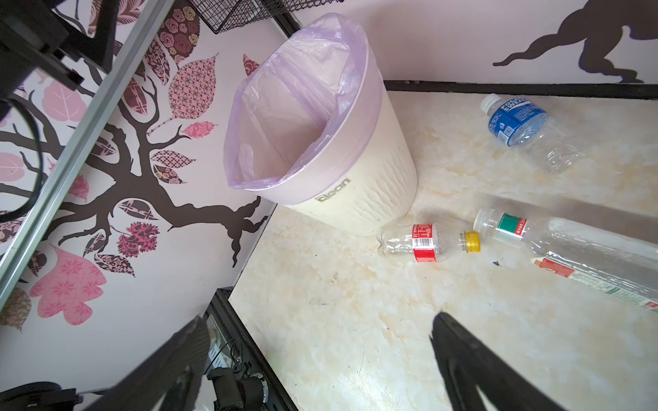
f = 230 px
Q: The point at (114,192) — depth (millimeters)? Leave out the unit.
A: 496
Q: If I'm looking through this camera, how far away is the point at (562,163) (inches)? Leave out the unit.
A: 14.2
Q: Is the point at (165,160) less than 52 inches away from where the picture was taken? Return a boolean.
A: True
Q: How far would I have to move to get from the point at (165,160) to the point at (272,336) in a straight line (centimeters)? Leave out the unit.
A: 46.8
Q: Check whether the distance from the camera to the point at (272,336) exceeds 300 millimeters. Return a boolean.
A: True
